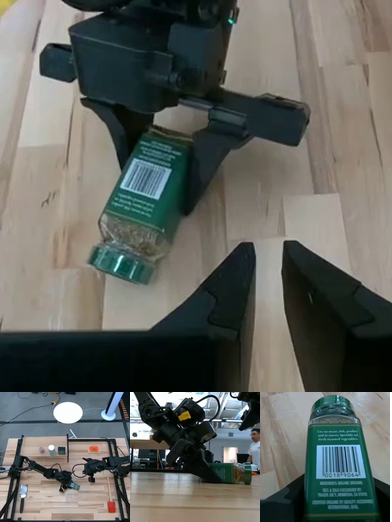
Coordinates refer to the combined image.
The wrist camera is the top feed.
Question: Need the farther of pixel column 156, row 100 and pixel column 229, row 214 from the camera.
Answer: Pixel column 229, row 214.

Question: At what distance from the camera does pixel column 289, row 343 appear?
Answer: 233 mm.

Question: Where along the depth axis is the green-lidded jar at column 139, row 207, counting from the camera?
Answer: 237 mm.

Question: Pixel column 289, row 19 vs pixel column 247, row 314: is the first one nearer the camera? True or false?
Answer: False.

